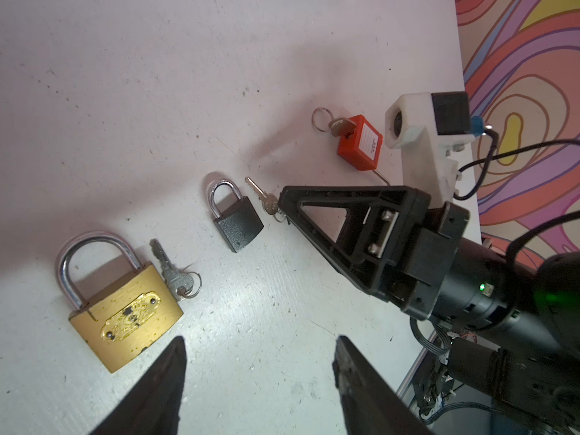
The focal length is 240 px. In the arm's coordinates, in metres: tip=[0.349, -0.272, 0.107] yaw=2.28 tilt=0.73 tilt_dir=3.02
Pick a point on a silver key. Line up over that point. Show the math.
Silver key: pixel (169, 273)
Spot straight below the gripper: (183, 291)
Error right in the image ≈ -0.010 m
Error up in the image ≈ 0.013 m
Image right, in the arm's axes = (cos(yaw), sin(yaw)) = (cos(2.28), sin(2.28)) = (-0.651, 0.759)
Image up, in the arm's axes = (-sin(yaw), cos(yaw)) = (-0.759, -0.651)
Move = error right · image right + error up · image up = -0.010 · (-0.651, 0.759) + 0.013 · (-0.759, -0.651) = (-0.003, -0.016) m
New position = tip + move = (0.349, -0.272) + (-0.003, -0.016) = (0.346, -0.288) m
Distance to move = √((-0.003)² + (-0.016)²) = 0.016 m
Already lined up (within 0.02 m)? 0.016 < 0.02, so yes
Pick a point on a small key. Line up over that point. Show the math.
Small key: pixel (262, 196)
Spot straight below the gripper: (183, 291)
Error right in the image ≈ 0.068 m
Error up in the image ≈ 0.065 m
Image right, in the arm's axes = (cos(yaw), sin(yaw)) = (cos(2.28), sin(2.28)) = (-0.651, 0.759)
Image up, in the arm's axes = (-sin(yaw), cos(yaw)) = (-0.759, -0.651)
Move = error right · image right + error up · image up = 0.068 · (-0.651, 0.759) + 0.065 · (-0.759, -0.651) = (-0.094, 0.009) m
New position = tip + move = (0.349, -0.272) + (-0.094, 0.009) = (0.255, -0.263) m
Distance to move = √((-0.094)² + 0.009²) = 0.094 m
Already lined up (within 0.02 m)? 0.094 ≥ 0.02, so no
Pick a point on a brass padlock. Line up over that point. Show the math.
Brass padlock: pixel (127, 320)
Spot straight below the gripper: (183, 291)
Error right in the image ≈ -0.036 m
Error up in the image ≈ -0.006 m
Image right, in the arm's axes = (cos(yaw), sin(yaw)) = (cos(2.28), sin(2.28)) = (-0.651, 0.759)
Image up, in the arm's axes = (-sin(yaw), cos(yaw)) = (-0.759, -0.651)
Move = error right · image right + error up · image up = -0.036 · (-0.651, 0.759) + (-0.006) · (-0.759, -0.651) = (0.028, -0.023) m
New position = tip + move = (0.349, -0.272) + (0.028, -0.023) = (0.377, -0.295) m
Distance to move = √(0.028² + (-0.023)²) = 0.036 m
Already lined up (within 0.02 m)? 0.036 ≥ 0.02, so no
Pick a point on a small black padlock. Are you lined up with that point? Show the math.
Small black padlock: pixel (239, 224)
Spot straight below the gripper: (183, 291)
Error right in the image ≈ 0.039 m
Error up in the image ≈ 0.044 m
Image right, in the arm's axes = (cos(yaw), sin(yaw)) = (cos(2.28), sin(2.28)) = (-0.651, 0.759)
Image up, in the arm's axes = (-sin(yaw), cos(yaw)) = (-0.759, -0.651)
Move = error right · image right + error up · image up = 0.039 · (-0.651, 0.759) + 0.044 · (-0.759, -0.651) = (-0.059, 0.001) m
New position = tip + move = (0.349, -0.272) + (-0.059, 0.001) = (0.290, -0.271) m
Distance to move = √((-0.059)² + 0.001²) = 0.059 m
Lined up (within 0.02 m)? 0.059 ≥ 0.02, so no
